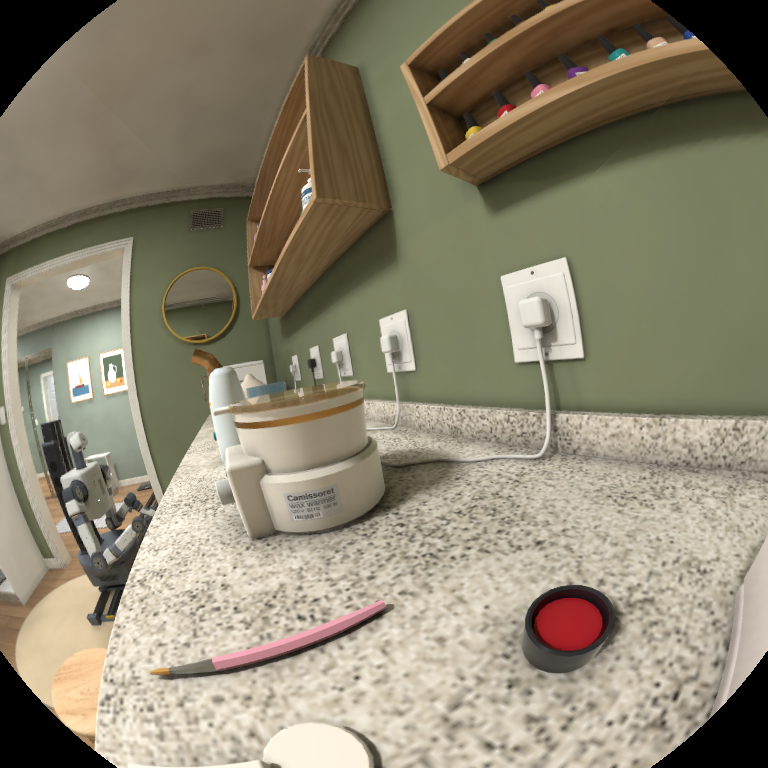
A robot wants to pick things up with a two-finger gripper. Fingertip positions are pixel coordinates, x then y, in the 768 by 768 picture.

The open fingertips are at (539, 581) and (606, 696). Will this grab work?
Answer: Yes

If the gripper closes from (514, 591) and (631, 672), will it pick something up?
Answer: Yes

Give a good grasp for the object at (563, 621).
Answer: [[506, 619], [624, 644]]

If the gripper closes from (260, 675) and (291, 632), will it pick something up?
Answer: No

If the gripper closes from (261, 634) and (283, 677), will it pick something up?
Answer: Yes

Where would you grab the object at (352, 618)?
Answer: [[262, 637], [276, 675]]

